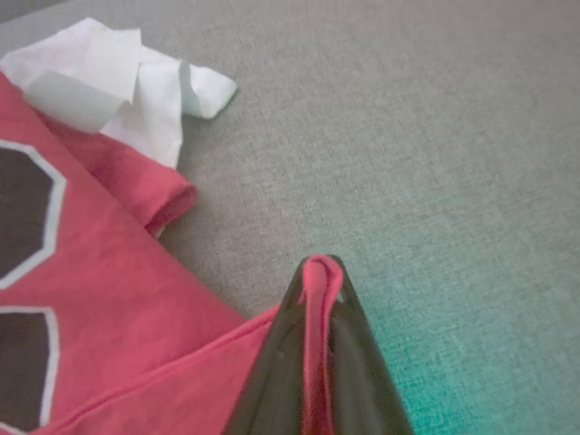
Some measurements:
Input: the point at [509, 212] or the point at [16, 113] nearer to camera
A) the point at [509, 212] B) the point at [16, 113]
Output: B
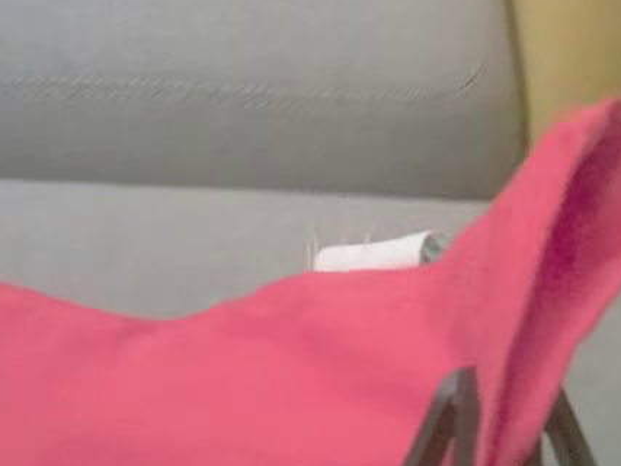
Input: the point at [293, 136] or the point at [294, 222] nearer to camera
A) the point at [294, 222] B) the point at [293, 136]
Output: A
